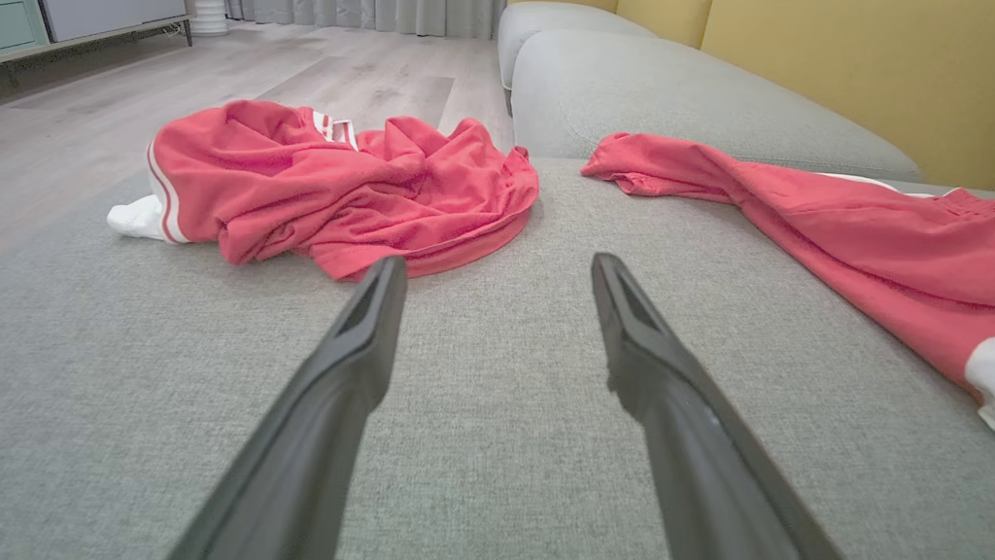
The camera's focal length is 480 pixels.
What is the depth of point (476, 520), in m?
0.163
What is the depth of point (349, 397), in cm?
7.4
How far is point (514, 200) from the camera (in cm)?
31.6
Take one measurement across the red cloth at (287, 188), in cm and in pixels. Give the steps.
Actual size ≈ 22.8 cm
Edge pixels: (154, 177), (529, 209)
Apparent size = √((529 − 154)² + (209 − 177)²) = 376 px
